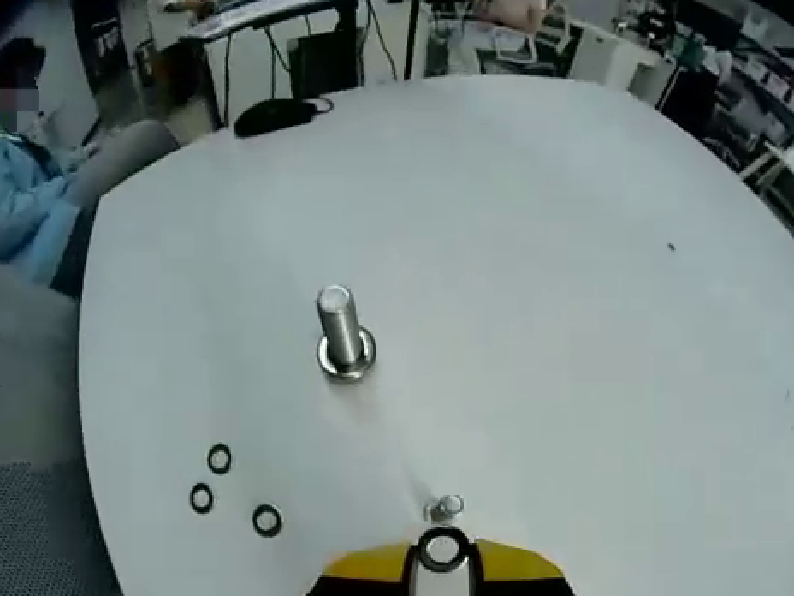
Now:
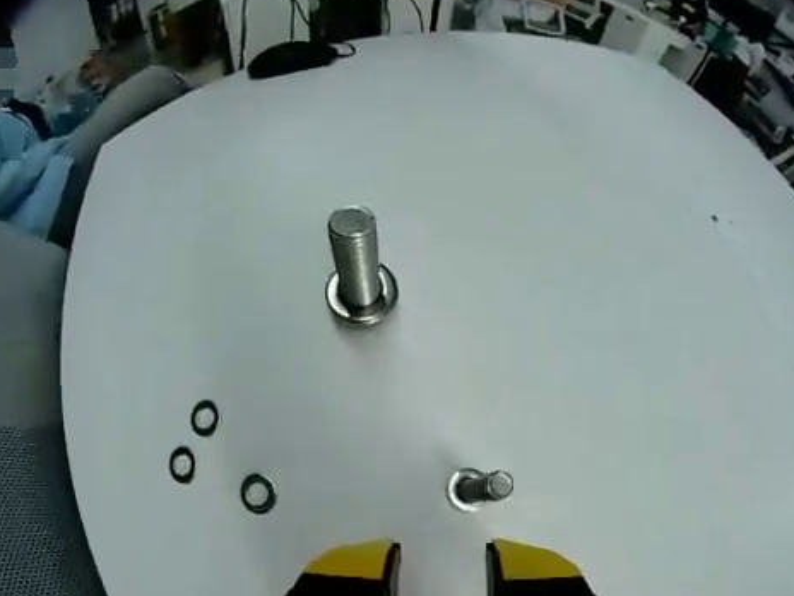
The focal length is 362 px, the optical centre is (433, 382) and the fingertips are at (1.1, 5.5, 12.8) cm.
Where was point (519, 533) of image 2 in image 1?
[500, 536]
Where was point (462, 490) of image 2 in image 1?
[434, 512]
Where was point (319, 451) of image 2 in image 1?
[317, 484]
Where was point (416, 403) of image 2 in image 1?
[396, 443]
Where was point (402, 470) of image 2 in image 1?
[385, 499]
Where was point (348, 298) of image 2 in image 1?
[335, 358]
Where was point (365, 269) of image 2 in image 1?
[348, 335]
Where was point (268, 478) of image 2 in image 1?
[276, 507]
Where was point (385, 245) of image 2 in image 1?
[365, 305]
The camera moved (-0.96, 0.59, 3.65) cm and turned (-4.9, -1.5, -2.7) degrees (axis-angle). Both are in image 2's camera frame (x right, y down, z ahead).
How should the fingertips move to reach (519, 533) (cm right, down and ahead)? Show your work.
In image 1: (500, 536)
Lens distortion: too large to triangulate
Depth ≈ 15.7 cm
Right of the camera ≈ 4.0 cm
Down from the camera ≈ 7.1 cm
Offset = (right, down, depth) − fingertips = (4.0, 7.1, 15.7) − (1.1, 5.5, 12.8) = (2.9, 1.6, 2.9) cm
If I closed now, would that point be between the fingertips? no
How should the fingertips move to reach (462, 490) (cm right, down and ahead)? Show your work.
In image 1: (434, 512)
Lens distortion: small
Corrected for the turn = (434, 512) rotated by (4.9, 1.5, 2.7) degrees = (438, 478)
Disparity in x = 438 − 462 = -24 px
Pixels from centre = 438 − 433 = 5 px
Depth = (focal length × move right − pixels from centre × move ahead) / disparity = (362 × (-0.96) − 5 × 3.65) / (-24) = (-347.52 − 18.25) / (-24) = -365.77 / (-24) = 15.2 cm
Right of the camera ≈ 1.3 cm
Down from the camera ≈ 4.7 cm
Offset = (right, down, depth) − fingertips = (1.3, 4.7, 15.2) − (1.1, 5.5, 12.8) = (0.2, -0.8, 2.4) cm
If I closed now, would that point be between the fingertips? no
